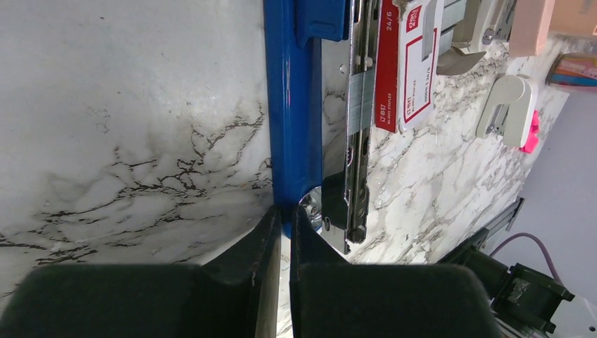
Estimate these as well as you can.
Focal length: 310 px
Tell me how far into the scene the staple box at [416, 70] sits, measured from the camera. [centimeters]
15.7 cm
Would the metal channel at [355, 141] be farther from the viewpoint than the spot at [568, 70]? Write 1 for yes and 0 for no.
0
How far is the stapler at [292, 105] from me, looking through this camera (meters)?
0.121 m
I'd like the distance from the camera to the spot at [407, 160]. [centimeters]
23.0 cm
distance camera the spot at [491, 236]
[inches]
24.7 in
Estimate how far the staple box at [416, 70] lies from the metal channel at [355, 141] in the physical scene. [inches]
2.6 in
